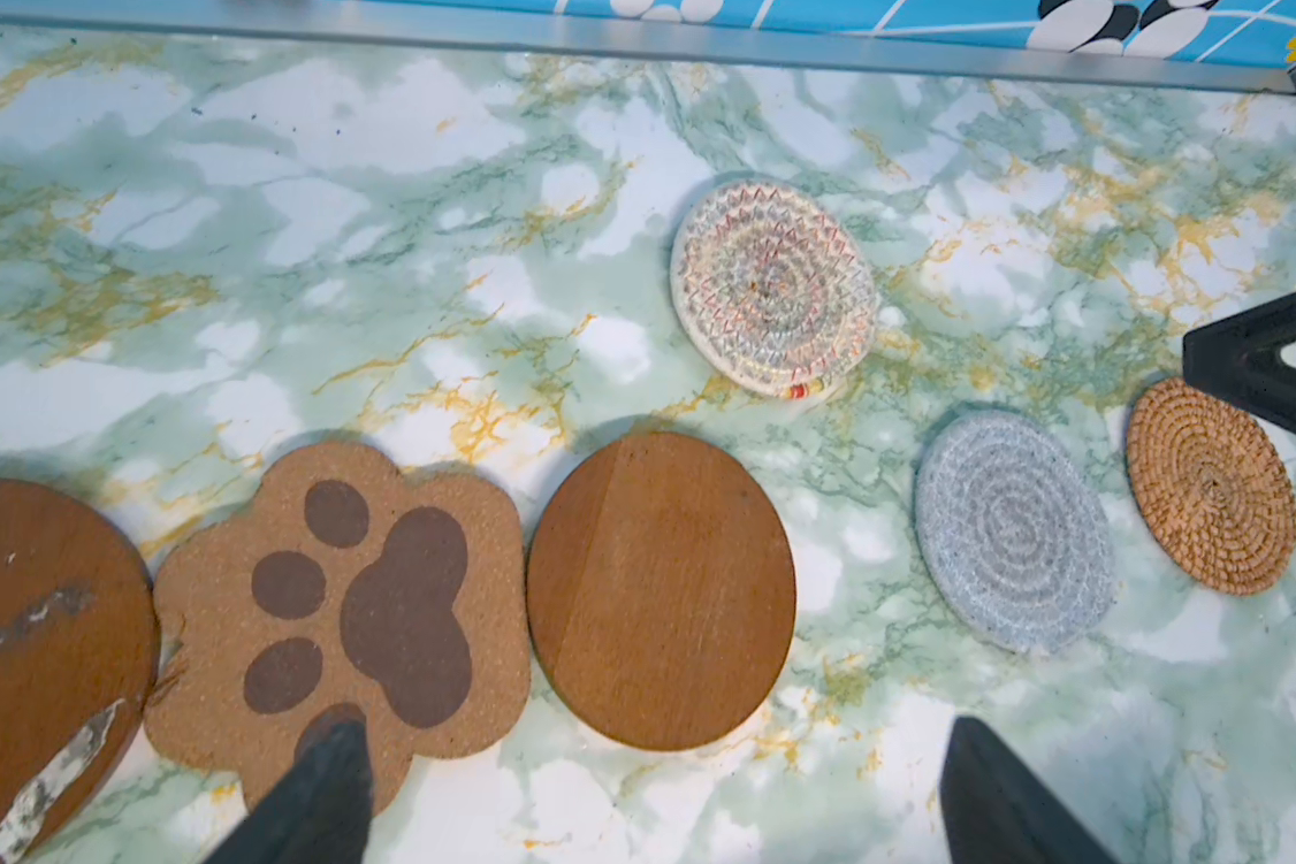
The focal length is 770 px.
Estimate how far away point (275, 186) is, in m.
0.321
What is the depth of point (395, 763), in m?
0.260
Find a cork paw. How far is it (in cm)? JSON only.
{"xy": [351, 618], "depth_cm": 27.0}
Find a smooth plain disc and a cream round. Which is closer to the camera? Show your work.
Smooth plain disc: pixel (662, 590), depth ≈ 30.1 cm
Cream round: pixel (776, 293), depth ≈ 37.0 cm
Comparison: 30.1 < 37.0
Answer: smooth plain disc
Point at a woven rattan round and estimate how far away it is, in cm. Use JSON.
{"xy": [1210, 486], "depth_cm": 41.0}
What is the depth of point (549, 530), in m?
0.297
